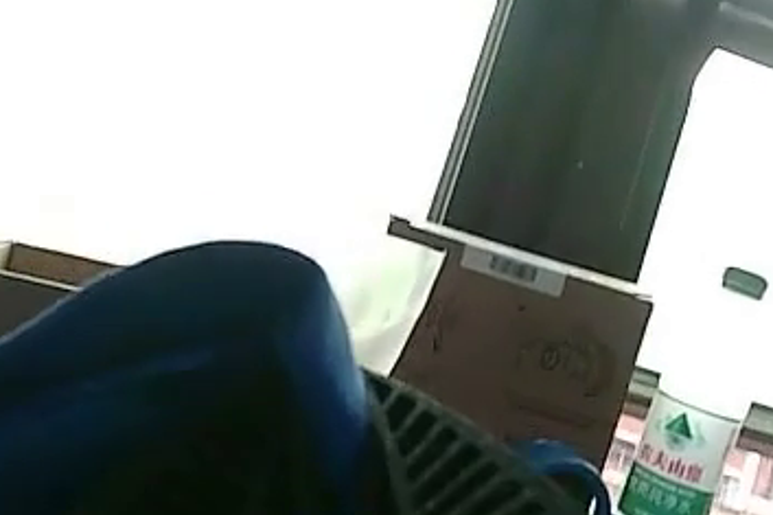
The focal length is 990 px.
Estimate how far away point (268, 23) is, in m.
1.122
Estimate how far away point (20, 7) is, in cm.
109.6
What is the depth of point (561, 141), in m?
1.100
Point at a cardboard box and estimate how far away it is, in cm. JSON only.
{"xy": [535, 349], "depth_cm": 81.5}
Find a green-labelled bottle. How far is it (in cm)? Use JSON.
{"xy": [673, 461], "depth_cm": 81.9}
